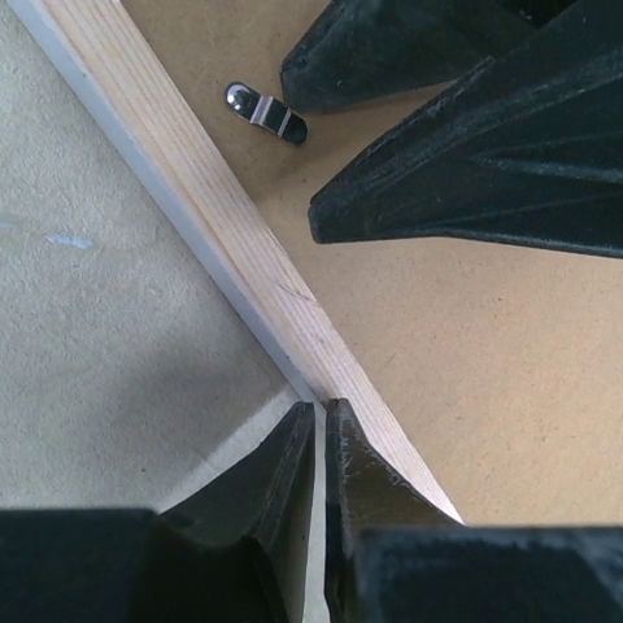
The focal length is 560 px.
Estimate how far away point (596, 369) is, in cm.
22.1
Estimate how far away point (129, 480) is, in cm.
14.6
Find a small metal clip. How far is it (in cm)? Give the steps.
Pixel: (256, 107)
Edge pixels: (226, 92), (307, 132)
Span in the image = √((307 - 226)² + (132 - 92)²) = 90 px
True span ≈ 2.2 cm
Distance = focal length · true span / span in the image = 560 · 2.2 / 90 = 13.7 cm
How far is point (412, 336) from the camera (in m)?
0.172
